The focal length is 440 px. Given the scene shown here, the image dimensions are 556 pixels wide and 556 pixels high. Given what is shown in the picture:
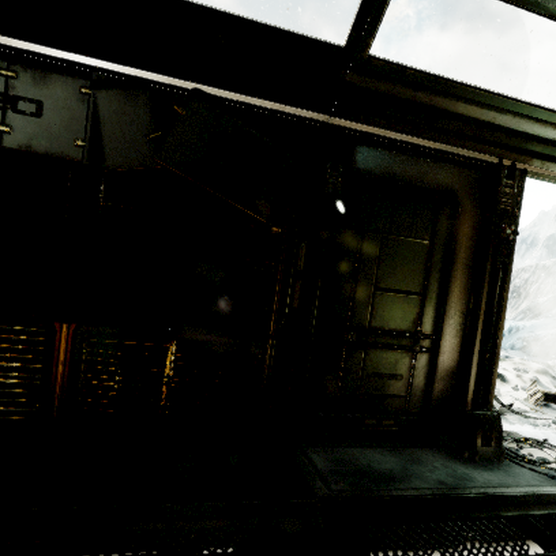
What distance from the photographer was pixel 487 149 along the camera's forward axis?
395cm

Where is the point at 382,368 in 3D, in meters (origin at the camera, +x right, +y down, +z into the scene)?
(0.98, 0.85, 4.00)

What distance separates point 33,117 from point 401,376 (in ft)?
12.0

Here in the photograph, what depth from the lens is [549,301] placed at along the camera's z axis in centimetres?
2111

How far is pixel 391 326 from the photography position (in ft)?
13.1

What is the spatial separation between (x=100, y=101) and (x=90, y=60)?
27cm

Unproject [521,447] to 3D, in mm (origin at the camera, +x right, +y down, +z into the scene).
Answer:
(2431, 1693, 4231)

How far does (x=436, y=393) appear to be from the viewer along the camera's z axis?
4.13m

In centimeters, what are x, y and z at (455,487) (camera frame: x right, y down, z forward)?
(138, 161, 329)

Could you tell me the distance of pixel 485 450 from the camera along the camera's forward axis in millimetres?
3870

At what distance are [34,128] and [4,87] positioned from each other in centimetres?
31

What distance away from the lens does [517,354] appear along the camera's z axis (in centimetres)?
1756

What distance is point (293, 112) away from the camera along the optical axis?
3552mm

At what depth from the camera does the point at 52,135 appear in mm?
3169

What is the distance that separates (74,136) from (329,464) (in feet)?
10.2

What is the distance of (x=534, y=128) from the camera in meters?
3.83
